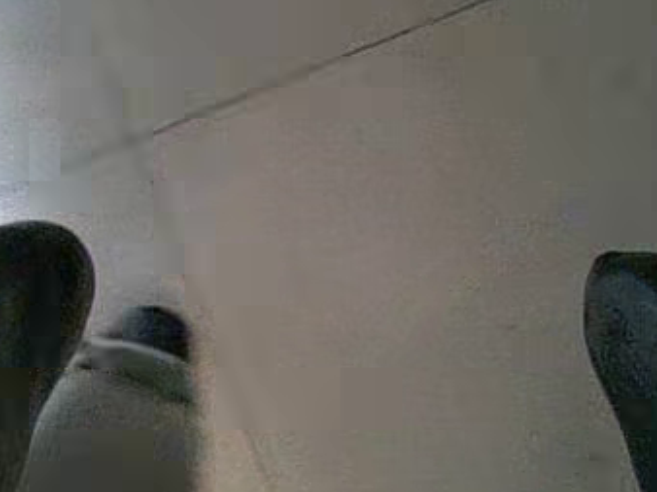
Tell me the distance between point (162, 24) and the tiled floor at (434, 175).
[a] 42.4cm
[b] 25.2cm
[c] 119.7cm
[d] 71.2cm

[b] 25.2cm

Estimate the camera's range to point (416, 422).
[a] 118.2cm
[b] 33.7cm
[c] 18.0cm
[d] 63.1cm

[d] 63.1cm

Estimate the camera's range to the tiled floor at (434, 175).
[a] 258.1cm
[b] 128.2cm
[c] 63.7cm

[c] 63.7cm

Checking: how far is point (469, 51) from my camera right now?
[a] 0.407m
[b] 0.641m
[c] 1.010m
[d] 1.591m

[b] 0.641m

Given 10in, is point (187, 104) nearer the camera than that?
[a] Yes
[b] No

[b] No

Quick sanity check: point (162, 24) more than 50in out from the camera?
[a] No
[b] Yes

[a] No

